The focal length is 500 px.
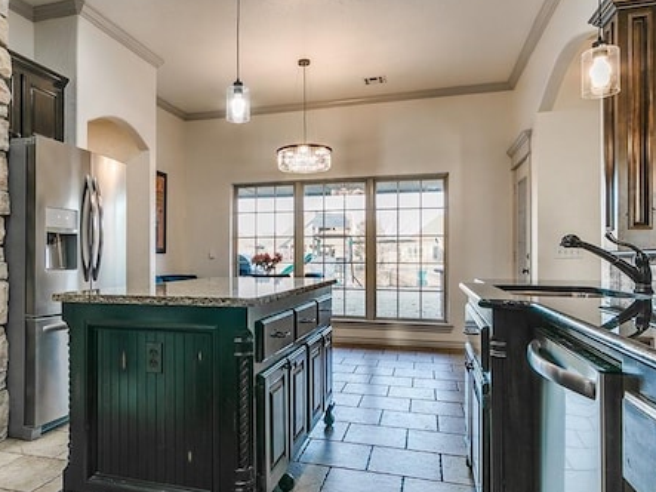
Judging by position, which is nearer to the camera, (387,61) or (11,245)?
(11,245)

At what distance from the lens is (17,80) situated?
129 inches

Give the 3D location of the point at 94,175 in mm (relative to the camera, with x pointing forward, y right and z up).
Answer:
(3453, -1703, 512)

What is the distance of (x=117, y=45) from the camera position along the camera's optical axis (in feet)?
14.3

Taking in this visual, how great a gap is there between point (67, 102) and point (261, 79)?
2.44 metres

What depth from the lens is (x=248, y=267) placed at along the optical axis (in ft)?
22.8

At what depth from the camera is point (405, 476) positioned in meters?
2.70

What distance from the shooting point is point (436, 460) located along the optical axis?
2.92 metres

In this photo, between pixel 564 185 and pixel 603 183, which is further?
pixel 564 185

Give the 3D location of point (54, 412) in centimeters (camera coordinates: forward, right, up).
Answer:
(308, -179, -108)

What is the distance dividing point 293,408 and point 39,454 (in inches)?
63.3

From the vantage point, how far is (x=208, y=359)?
1876mm

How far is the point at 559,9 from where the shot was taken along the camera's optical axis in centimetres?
411

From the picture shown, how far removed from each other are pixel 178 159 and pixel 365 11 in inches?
142

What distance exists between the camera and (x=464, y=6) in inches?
167

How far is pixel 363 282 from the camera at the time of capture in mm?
6608

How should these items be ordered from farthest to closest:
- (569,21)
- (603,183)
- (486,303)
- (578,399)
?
1. (569,21)
2. (603,183)
3. (486,303)
4. (578,399)

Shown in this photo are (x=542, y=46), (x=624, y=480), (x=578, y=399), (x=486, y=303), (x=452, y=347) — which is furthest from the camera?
(x=452, y=347)

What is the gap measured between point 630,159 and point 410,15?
225 cm

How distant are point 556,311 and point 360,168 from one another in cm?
516

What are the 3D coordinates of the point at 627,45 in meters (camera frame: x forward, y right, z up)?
(2.91, 1.60, 1.09)

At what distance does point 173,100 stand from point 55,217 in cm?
367

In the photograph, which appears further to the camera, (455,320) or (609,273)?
(455,320)
